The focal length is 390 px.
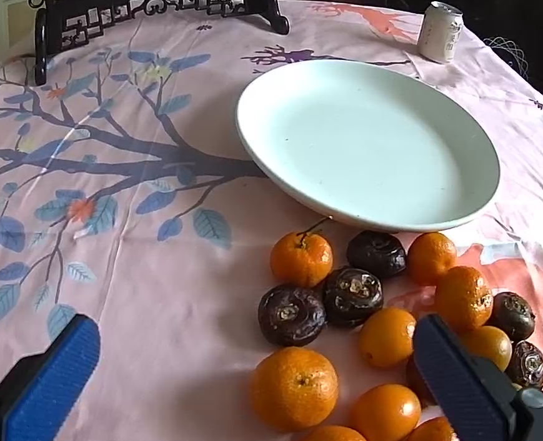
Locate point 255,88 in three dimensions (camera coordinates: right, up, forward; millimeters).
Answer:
(-15, 131, 365)

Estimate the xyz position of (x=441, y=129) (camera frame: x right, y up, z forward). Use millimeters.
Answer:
(187, 98, 384)

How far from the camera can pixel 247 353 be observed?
224 mm

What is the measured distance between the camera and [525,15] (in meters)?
1.030

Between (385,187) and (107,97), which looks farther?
(107,97)

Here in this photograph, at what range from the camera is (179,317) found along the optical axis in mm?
236

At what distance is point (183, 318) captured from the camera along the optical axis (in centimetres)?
23.6

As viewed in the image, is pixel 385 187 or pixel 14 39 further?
pixel 14 39

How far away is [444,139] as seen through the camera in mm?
377

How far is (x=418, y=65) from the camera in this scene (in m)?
0.513

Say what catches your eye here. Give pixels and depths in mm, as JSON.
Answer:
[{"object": "empty white plate", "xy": [473, 160], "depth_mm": 341}, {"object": "drink can", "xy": [440, 32], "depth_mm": 501}]

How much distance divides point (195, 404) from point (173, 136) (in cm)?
24.9

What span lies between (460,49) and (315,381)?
64.8cm

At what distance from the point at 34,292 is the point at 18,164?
0.542ft

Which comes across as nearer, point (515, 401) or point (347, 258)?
point (515, 401)

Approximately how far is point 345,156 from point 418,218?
0.304 feet

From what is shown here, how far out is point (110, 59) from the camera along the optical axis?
18.45 inches

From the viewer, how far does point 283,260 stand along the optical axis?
0.243m
